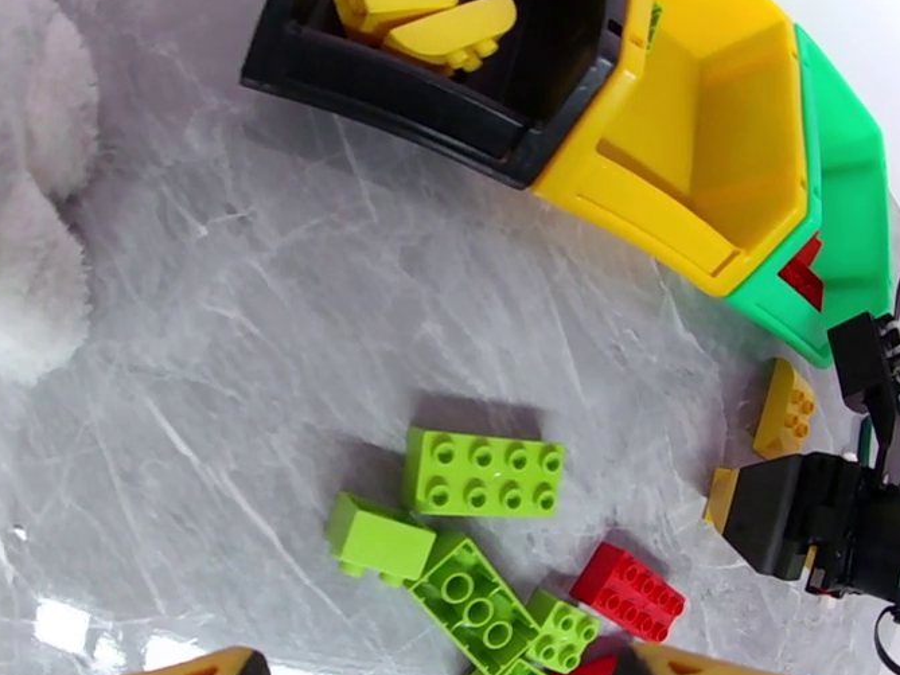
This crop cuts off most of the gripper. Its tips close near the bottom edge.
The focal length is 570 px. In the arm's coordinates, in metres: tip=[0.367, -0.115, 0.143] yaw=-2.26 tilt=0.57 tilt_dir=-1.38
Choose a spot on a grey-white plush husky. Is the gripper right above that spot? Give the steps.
Grey-white plush husky: pixel (3, 176)
Spot straight below the gripper: (316, 502)
Error right in the picture: about -0.104 m
Error up in the picture: about 0.104 m
Picture right, in the arm's axes = (cos(yaw), sin(yaw)) = (cos(-2.26), sin(-2.26)) = (-0.636, -0.772)
Picture up, in the arm's axes = (-sin(yaw), cos(yaw)) = (0.772, -0.636)
Move = error right * picture right + error up * picture up = -0.104 * (-0.636, -0.772) + 0.104 * (0.772, -0.636) = (0.146, 0.014) m
New position = tip + move = (0.367, -0.115) + (0.146, 0.014) = (0.513, -0.101) m
Distance to move = sqrt(0.146^2 + 0.014^2) = 0.147 m
Lined up (within 0.02 m)? 0.147 >= 0.02, so no
